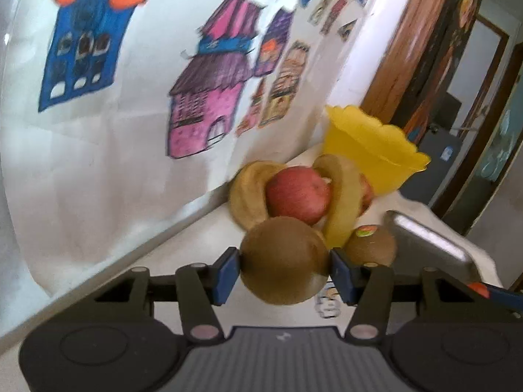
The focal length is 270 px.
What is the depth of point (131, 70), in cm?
9.8
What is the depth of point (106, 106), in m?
0.10
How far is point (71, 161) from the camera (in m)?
0.09
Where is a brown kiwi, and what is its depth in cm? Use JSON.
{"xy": [285, 256], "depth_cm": 11.6}
